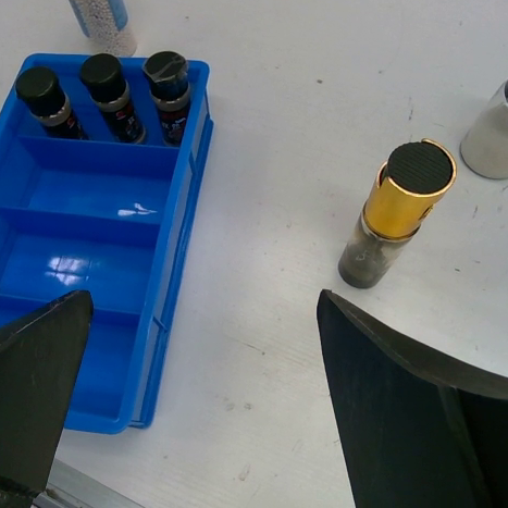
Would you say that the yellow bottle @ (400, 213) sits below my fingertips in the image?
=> No.
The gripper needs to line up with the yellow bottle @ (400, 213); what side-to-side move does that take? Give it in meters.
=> Right: 0.121 meters.
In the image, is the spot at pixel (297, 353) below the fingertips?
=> Yes.
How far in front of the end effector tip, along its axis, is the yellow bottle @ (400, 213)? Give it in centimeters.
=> ~11.1 centimeters.
